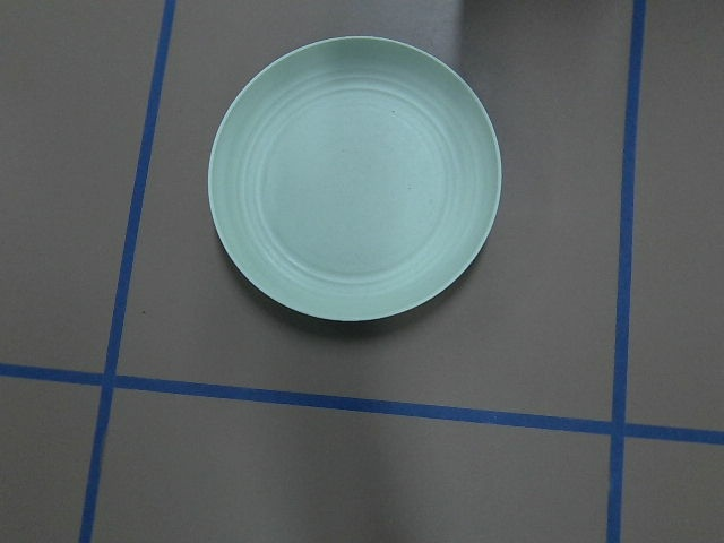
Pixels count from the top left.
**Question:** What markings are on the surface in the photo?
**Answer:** The grey surface is marked with straight blue lines that cross each other.

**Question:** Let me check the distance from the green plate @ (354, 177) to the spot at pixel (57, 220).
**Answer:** 25.9 cm

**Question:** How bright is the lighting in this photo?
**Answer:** Fairly dim

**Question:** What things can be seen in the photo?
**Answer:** A pale green plate and a grey surface with blue lines

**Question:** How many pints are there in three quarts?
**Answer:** There are six pints in three quarts.

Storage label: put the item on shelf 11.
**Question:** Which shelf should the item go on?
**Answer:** Shelf 11

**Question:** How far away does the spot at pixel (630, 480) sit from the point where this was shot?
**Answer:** 40.7 cm

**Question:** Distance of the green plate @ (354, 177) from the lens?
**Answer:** 43.7 cm

